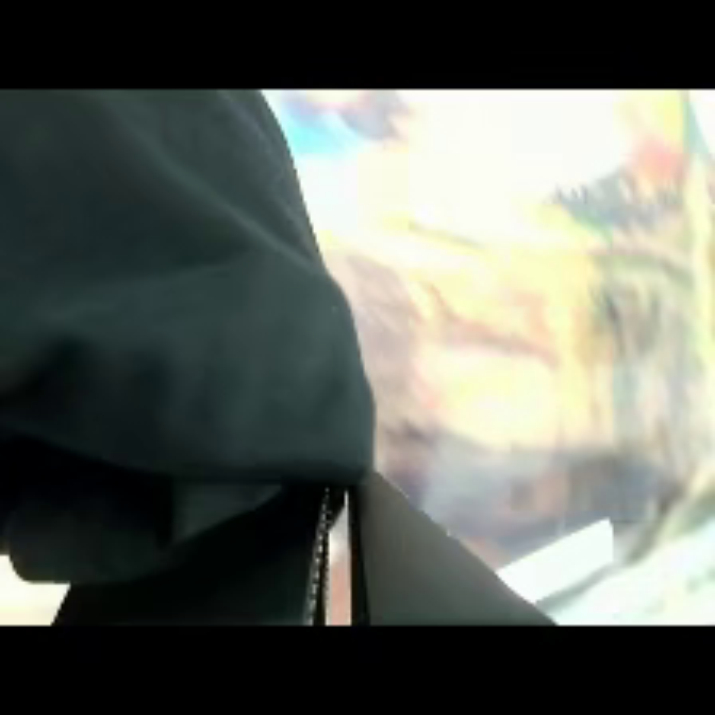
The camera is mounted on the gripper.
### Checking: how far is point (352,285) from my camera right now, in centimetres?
40.7

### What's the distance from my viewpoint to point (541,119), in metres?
0.479

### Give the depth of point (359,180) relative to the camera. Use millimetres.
401

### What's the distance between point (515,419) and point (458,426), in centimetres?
5.4

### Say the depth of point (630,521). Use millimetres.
592

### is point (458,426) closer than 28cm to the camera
no

